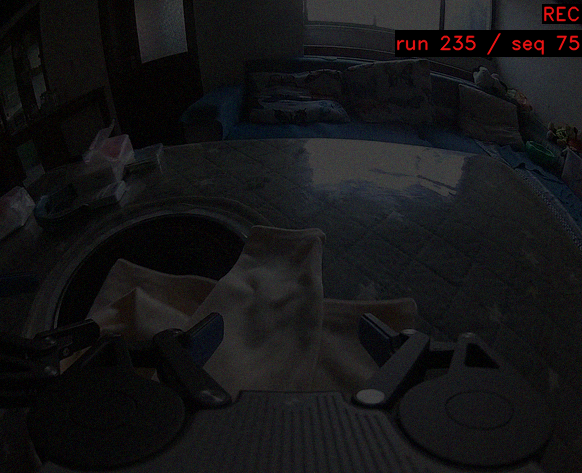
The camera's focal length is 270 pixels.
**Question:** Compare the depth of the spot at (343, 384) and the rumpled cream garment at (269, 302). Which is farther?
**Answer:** The rumpled cream garment at (269, 302).

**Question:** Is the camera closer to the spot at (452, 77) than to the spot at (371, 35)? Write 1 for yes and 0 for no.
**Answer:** 1

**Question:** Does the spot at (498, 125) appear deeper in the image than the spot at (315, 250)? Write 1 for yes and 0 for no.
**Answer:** 1

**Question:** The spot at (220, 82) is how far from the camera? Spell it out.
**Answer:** One hundred sixty-four centimetres.

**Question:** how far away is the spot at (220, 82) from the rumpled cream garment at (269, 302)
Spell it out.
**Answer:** One hundred ninety-eight centimetres.

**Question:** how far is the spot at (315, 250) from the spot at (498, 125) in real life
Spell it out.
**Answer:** Two hundred twelve centimetres.

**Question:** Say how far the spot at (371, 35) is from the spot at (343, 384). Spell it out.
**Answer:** Two hundred sixty-three centimetres.

